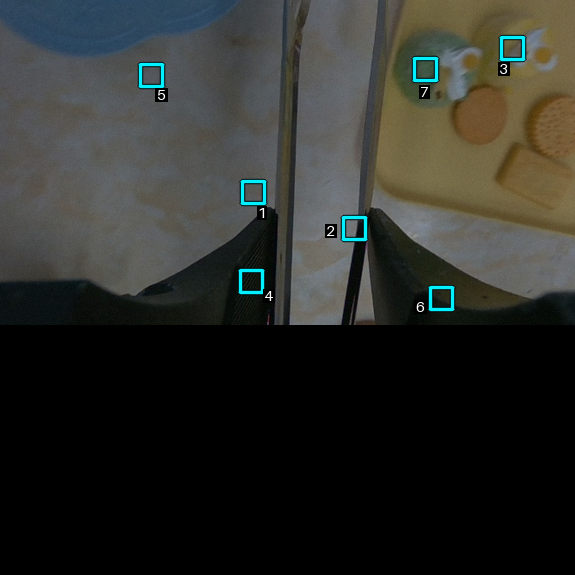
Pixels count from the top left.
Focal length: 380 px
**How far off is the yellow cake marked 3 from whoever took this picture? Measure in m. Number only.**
0.240

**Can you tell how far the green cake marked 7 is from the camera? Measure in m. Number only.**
0.245

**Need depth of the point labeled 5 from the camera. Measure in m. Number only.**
0.273

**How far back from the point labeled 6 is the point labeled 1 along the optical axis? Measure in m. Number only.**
0.225

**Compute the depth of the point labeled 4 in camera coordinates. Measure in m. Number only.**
0.090

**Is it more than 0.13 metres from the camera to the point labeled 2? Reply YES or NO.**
YES

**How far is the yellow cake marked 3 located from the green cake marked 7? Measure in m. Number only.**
0.061

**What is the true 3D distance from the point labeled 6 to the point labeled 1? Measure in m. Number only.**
0.231

